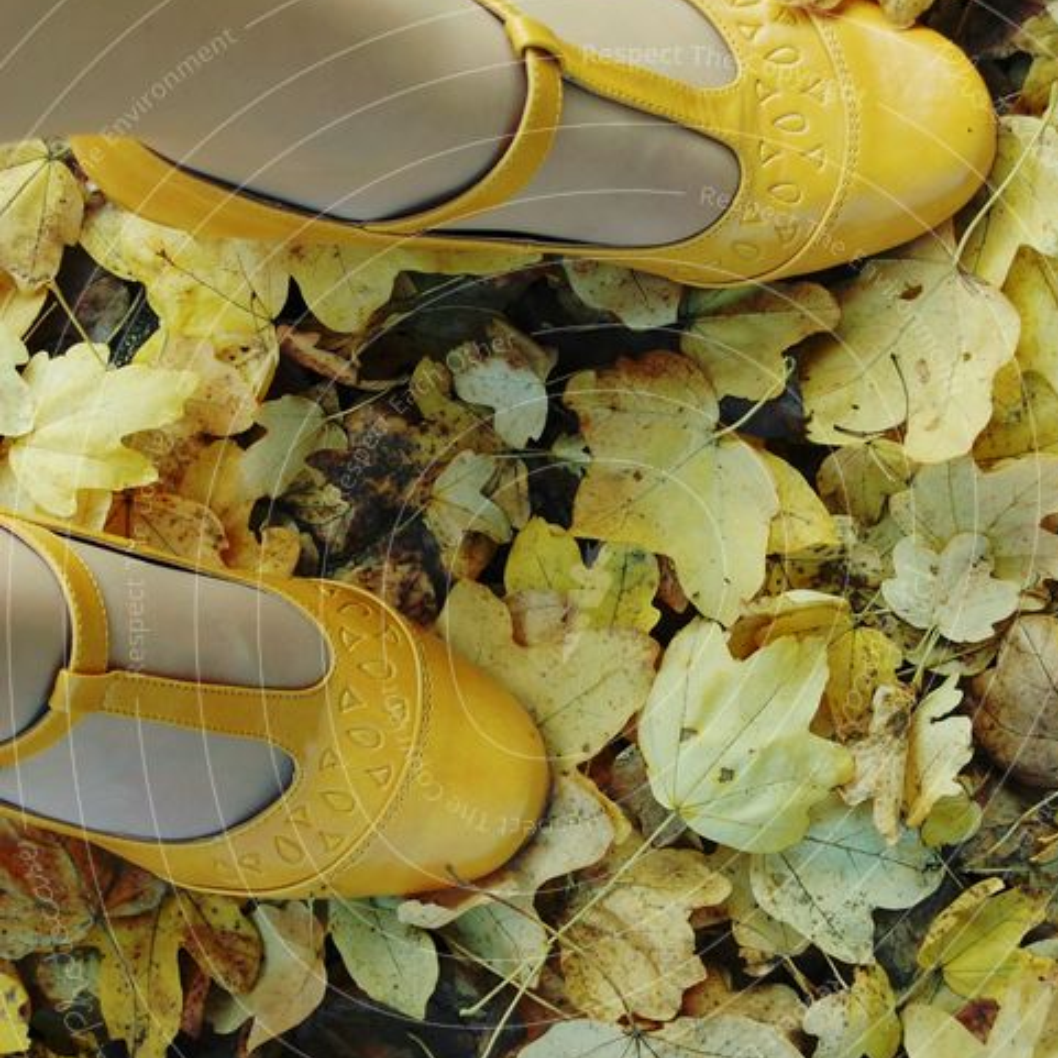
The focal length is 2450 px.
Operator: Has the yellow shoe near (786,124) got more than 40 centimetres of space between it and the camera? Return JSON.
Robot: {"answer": true}
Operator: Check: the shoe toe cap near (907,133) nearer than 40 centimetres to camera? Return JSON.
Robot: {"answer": false}
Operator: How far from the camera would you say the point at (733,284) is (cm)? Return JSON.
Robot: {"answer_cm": 70.3}
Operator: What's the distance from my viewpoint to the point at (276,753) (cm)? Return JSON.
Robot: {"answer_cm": 65.6}
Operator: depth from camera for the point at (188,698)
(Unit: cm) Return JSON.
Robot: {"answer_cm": 62.7}
